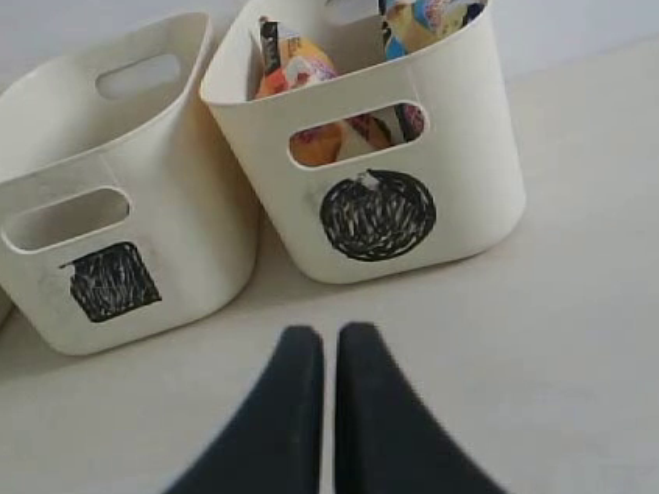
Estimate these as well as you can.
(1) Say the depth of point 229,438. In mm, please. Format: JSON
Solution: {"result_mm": 86}
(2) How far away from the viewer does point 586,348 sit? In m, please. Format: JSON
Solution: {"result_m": 0.386}
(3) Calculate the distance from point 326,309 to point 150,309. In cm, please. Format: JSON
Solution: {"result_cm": 11.1}
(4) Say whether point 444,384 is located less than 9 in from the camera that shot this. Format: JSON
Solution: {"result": false}
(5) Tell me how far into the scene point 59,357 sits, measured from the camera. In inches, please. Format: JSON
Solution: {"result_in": 21.2}
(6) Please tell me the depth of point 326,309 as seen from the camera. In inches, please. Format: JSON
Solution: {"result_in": 19.0}
